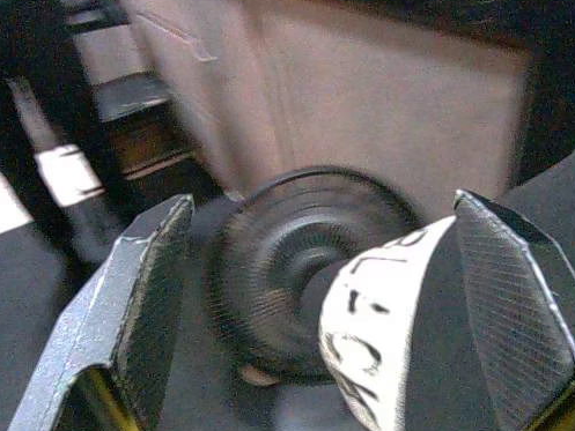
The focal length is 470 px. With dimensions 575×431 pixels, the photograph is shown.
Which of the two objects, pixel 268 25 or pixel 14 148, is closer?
pixel 268 25

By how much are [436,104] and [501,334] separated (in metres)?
0.552

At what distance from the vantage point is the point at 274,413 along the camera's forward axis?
40.08 inches

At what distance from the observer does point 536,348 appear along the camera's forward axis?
0.246ft

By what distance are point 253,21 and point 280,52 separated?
0.304 feet

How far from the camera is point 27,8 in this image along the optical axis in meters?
0.969

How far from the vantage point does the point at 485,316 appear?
0.094m

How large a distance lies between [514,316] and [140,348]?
0.206 feet

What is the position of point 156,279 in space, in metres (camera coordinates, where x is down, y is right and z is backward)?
(0.011, -0.023, -0.081)

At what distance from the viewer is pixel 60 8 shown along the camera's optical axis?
1034 millimetres

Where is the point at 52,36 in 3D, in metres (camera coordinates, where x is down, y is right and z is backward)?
(-0.399, -0.523, -1.030)

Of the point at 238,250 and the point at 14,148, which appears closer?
the point at 238,250

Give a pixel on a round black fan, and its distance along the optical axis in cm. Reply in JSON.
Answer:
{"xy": [297, 264], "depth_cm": 71.3}

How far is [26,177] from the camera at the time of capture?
1.140m

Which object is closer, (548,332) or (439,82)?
(548,332)

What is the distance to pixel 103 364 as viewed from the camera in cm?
6.5

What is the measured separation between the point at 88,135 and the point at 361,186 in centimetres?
81.3

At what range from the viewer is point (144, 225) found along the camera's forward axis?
0.089 metres
